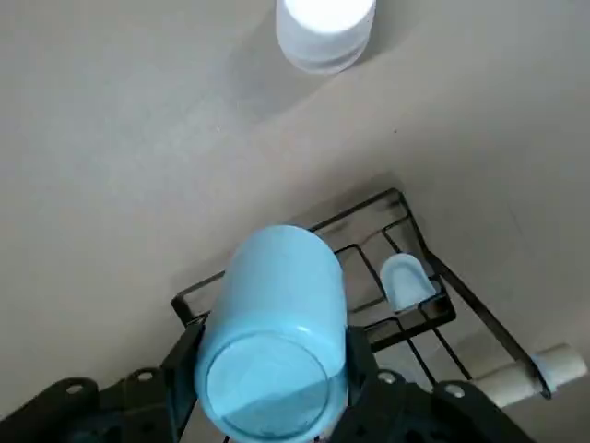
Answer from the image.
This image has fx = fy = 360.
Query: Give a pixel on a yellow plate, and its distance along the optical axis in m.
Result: I can't see the yellow plate here.
Query: The surface at (361,14) or the cup @ (274,346): which one is nearer the camera? Use a full sentence.
Result: Of the cup @ (274,346) and the surface at (361,14), the one nearer the lens is the cup @ (274,346).
Query: Could you tell me how far apart the surface at (431,243) and the surface at (556,117) really are (m)? Use a full sentence.
Result: A string stretched from the surface at (431,243) to the surface at (556,117) would measure 0.142 meters.
